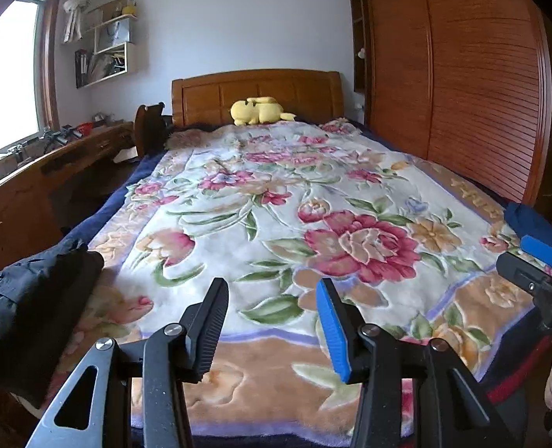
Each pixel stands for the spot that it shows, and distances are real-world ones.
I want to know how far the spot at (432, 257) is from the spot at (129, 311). 0.595 m
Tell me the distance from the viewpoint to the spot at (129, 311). 0.329 m
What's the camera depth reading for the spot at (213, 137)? 1.437 m
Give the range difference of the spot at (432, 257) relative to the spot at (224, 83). -1.209 m
